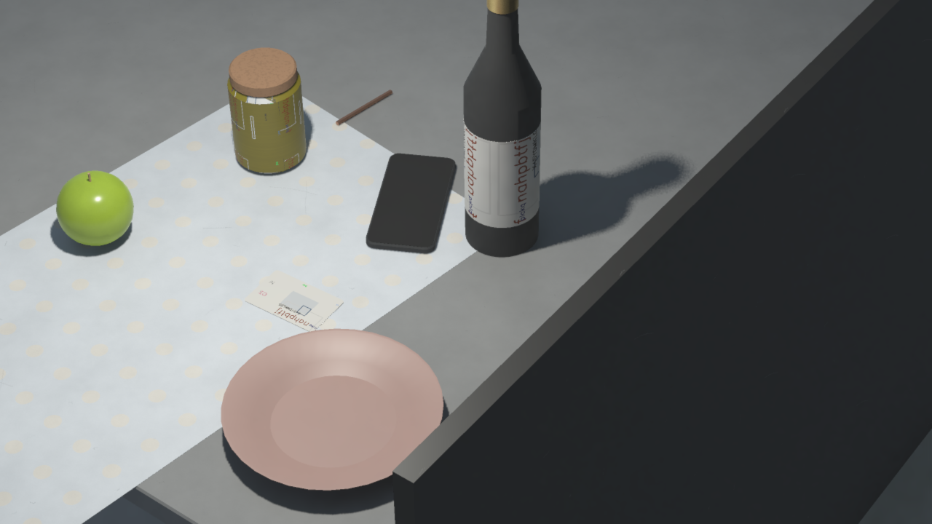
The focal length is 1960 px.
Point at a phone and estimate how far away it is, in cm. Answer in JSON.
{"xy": [411, 203], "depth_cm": 204.9}
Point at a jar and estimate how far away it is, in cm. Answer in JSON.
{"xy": [266, 110], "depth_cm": 203.6}
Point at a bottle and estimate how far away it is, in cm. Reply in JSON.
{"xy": [502, 140], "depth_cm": 189.6}
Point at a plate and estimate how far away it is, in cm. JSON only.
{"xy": [330, 408], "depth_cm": 183.7}
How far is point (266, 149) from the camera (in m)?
2.070
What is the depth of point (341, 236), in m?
2.023
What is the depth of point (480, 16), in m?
2.313
